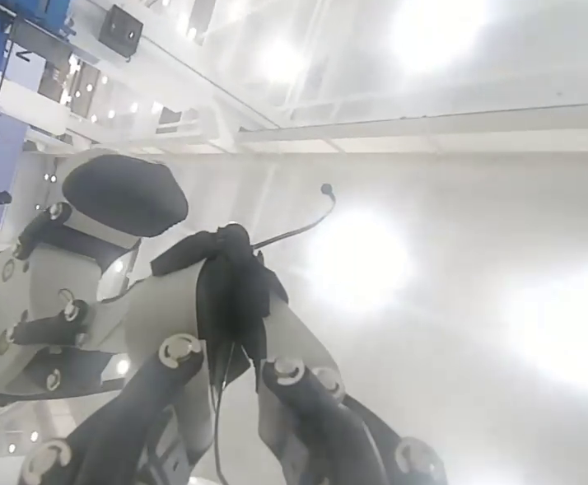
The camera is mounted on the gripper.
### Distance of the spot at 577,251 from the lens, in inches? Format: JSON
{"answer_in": 77.8}

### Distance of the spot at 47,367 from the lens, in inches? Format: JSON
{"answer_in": 6.1}

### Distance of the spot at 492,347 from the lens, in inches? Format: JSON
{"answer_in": 81.8}

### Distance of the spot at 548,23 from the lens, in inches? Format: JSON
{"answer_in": 92.6}

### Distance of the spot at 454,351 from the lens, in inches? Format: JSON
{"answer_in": 87.5}

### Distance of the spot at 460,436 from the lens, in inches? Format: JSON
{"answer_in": 80.9}

